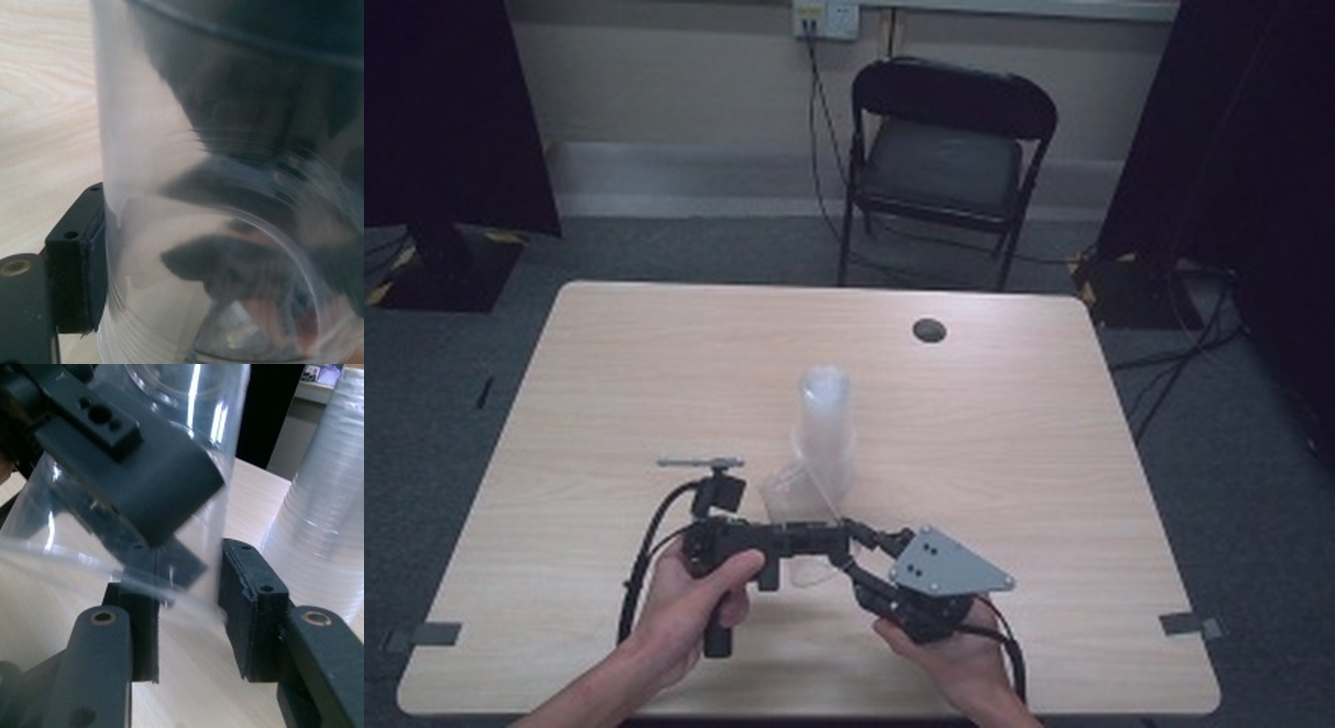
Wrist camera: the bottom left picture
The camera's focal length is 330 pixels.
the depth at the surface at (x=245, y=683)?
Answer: The camera is 221mm from the surface at (x=245, y=683).
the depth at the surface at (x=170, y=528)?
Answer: The camera is 71mm from the surface at (x=170, y=528).
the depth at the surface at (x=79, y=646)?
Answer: The camera is 60mm from the surface at (x=79, y=646).
